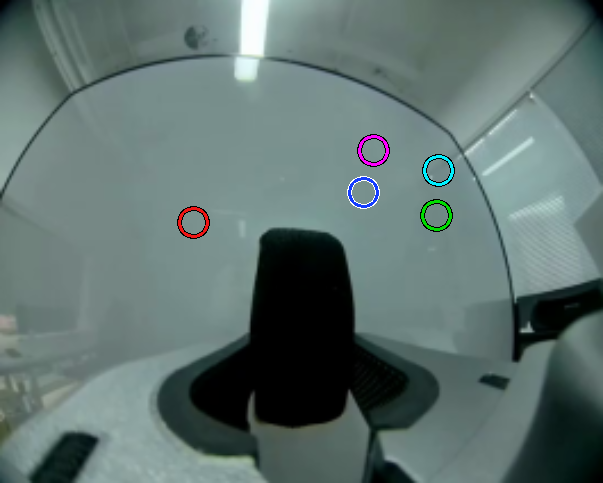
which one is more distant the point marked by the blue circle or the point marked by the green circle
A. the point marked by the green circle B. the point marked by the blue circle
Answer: A.
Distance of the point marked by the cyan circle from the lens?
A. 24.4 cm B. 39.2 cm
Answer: A.
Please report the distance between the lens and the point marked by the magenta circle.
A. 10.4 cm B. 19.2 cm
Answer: B.
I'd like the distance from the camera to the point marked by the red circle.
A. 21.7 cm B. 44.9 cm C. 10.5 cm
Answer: C.
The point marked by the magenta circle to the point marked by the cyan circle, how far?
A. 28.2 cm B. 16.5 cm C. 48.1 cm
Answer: B.
